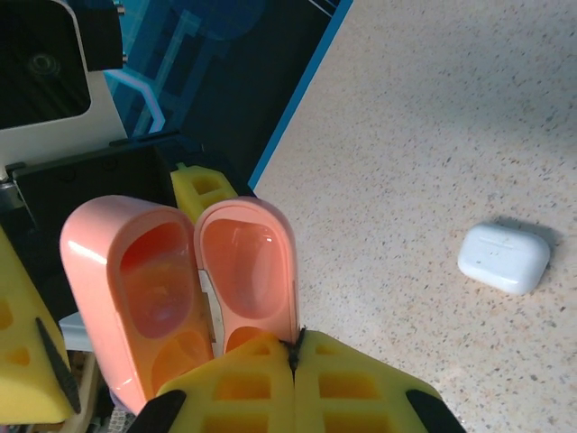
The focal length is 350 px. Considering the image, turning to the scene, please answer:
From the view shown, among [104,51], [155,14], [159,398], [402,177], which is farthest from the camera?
[155,14]

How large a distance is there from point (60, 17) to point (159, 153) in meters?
0.055

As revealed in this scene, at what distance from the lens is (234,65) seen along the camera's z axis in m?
0.677

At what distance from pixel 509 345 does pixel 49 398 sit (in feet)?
0.881

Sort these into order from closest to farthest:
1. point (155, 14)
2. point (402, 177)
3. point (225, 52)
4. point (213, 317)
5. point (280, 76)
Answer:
point (213, 317)
point (402, 177)
point (155, 14)
point (225, 52)
point (280, 76)

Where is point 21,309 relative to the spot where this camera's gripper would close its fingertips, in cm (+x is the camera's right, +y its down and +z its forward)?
(-7.4, -1.0, 0.1)

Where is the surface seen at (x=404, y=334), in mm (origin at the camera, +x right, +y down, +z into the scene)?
(103, 103, 316)

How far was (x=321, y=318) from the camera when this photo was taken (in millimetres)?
415

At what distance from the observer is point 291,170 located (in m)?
0.606

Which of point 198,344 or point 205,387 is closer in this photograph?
point 205,387

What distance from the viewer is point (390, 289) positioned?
346 mm

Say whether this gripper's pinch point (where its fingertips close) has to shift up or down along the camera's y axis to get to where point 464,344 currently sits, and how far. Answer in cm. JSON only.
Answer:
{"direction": "down", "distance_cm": 6.1}

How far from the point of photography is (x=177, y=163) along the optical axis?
0.143 metres

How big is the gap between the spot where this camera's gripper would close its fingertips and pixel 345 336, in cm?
30.1

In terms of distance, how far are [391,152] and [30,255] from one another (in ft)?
1.213

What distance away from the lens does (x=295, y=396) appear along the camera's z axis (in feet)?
0.201

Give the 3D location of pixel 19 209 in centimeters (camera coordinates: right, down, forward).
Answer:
(-9.8, -0.4, 12.6)

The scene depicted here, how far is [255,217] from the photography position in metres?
0.074

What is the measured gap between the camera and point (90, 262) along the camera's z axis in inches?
2.65

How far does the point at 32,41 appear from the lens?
10.6 cm

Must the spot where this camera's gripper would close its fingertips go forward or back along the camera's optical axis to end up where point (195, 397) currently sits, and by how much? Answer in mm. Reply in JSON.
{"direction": "back", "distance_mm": 33}

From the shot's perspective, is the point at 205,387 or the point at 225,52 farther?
the point at 225,52

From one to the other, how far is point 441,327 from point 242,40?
1.988 feet

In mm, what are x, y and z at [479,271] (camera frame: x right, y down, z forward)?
(140, 38, 260)

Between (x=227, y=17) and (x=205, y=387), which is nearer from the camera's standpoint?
(x=205, y=387)

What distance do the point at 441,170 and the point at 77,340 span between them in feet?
1.453

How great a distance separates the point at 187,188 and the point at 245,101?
2.048 feet
